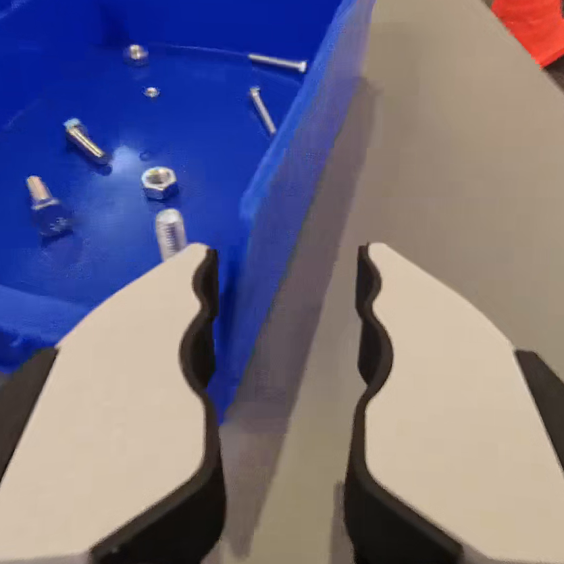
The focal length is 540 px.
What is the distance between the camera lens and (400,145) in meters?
0.31

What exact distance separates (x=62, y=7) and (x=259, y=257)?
285 mm

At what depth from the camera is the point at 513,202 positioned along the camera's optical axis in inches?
10.87

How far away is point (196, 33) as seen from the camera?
376 millimetres

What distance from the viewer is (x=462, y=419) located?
0.08 m

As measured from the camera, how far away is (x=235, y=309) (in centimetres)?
15.2

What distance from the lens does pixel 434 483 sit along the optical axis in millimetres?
69

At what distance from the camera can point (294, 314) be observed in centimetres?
22.9

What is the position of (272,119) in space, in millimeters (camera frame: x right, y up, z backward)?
(-5, 95, -324)

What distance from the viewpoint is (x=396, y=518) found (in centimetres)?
6.7

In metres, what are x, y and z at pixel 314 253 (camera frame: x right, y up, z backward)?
(0.016, 0.012, -0.254)

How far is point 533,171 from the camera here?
11.51 inches

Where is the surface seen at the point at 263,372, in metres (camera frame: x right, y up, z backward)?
(-0.007, -0.036, -0.211)
